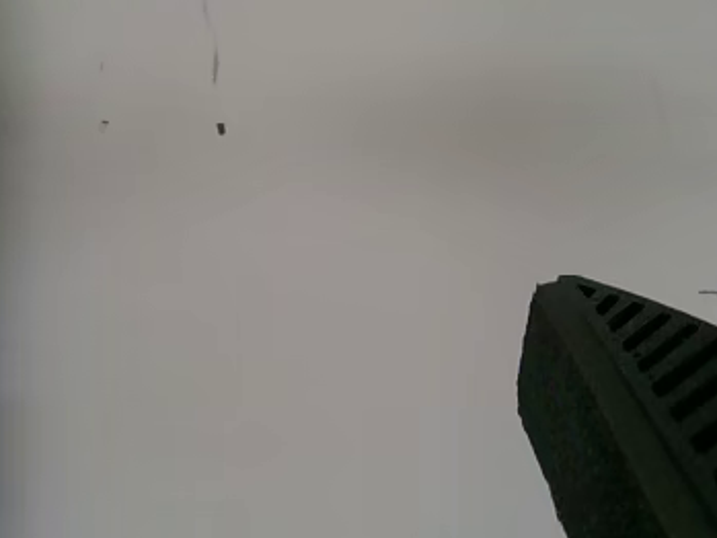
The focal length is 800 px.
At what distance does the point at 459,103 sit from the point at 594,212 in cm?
8.7

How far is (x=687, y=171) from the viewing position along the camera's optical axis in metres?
0.42

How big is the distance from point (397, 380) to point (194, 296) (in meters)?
0.10

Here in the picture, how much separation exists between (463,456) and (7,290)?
22.2cm

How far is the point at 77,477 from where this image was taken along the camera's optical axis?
343 millimetres

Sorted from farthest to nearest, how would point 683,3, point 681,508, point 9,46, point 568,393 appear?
1. point 683,3
2. point 9,46
3. point 568,393
4. point 681,508

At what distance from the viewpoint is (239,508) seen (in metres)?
0.35

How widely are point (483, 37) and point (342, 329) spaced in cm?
17.7

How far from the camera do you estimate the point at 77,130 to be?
0.39m

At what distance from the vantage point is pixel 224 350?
1.202ft

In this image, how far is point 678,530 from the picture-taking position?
76mm

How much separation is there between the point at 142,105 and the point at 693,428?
35.6 cm

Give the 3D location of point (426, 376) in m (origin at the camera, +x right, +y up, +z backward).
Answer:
(0.030, -0.049, -0.374)

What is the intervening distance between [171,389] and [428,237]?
0.14 m

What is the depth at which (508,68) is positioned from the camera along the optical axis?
42.6cm

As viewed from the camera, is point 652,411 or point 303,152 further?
point 303,152

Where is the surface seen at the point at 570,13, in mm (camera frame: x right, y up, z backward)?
(115, 140, -440)

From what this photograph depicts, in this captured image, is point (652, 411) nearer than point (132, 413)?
Yes

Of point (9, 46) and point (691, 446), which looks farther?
point (9, 46)

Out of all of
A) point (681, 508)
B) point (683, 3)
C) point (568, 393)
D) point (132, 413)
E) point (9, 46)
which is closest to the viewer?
point (681, 508)

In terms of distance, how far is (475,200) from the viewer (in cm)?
40.2

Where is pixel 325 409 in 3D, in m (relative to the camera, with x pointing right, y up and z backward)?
(-0.015, -0.063, -0.365)

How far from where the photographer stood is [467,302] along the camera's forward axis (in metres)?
0.39
